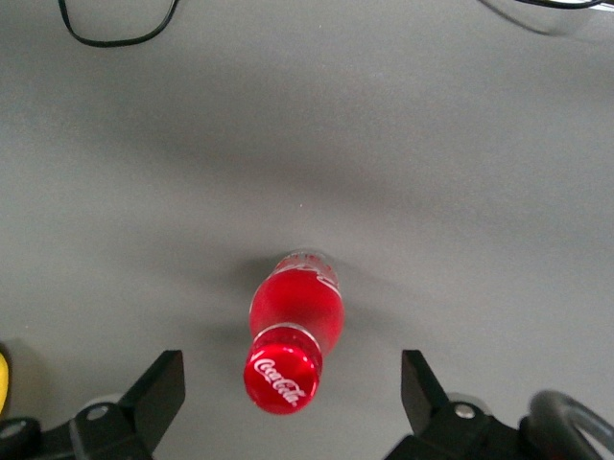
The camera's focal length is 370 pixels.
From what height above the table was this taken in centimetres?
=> 30.4 centimeters
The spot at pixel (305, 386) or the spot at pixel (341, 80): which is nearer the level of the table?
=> The spot at pixel (341, 80)
